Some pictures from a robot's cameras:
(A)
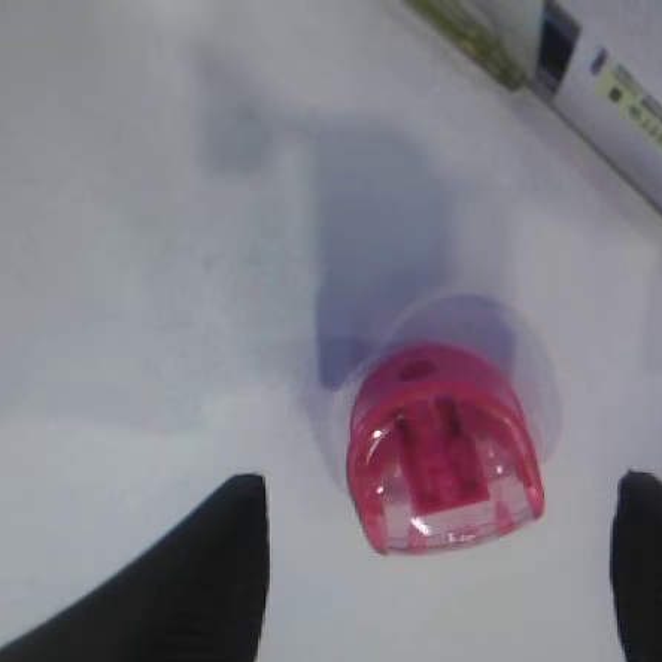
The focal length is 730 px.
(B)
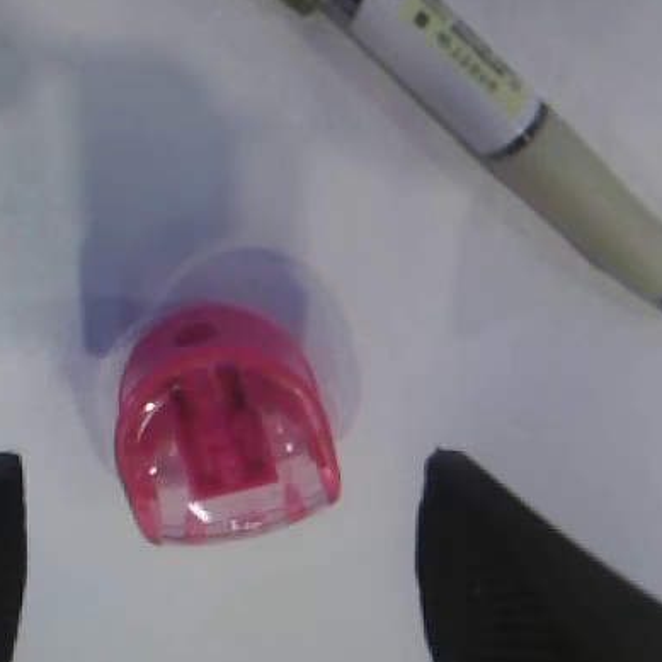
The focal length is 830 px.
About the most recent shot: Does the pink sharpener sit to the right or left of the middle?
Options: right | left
left
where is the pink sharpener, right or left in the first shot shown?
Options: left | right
right
